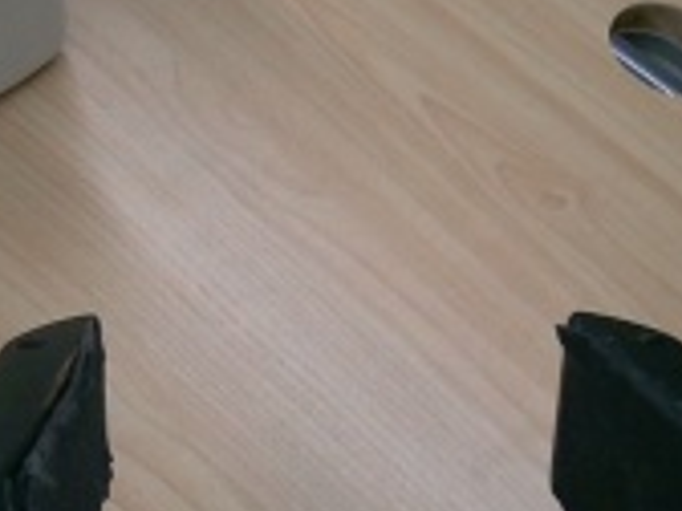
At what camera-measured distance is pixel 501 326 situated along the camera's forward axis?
29.2 cm

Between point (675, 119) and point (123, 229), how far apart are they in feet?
0.698

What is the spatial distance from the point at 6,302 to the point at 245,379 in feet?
0.258

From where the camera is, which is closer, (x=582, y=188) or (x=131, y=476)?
(x=131, y=476)

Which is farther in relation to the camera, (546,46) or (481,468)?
(546,46)

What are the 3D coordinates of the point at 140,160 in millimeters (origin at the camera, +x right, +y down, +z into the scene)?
(-70, -33, 301)

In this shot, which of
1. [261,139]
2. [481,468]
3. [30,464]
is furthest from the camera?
[261,139]

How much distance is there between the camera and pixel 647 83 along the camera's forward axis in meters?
0.360

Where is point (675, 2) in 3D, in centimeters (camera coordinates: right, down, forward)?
(13.7, -10.4, 38.6)

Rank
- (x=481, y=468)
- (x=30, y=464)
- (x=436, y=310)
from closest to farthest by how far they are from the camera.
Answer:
(x=30, y=464)
(x=481, y=468)
(x=436, y=310)

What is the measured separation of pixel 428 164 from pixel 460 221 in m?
0.025

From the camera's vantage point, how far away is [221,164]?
305mm

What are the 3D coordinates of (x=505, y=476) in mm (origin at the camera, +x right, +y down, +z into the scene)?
(49, 67, 266)

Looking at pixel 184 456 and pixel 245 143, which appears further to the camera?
pixel 245 143

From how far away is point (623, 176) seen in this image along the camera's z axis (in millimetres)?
333

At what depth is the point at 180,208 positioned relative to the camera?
29.4 cm

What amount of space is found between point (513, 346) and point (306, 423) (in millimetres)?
74

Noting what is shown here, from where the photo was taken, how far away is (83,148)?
29.9cm

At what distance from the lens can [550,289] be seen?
0.994 feet

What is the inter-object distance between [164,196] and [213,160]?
0.89 inches

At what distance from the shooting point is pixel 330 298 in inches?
11.28

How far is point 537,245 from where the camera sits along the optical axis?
31.1cm

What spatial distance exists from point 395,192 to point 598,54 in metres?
0.111
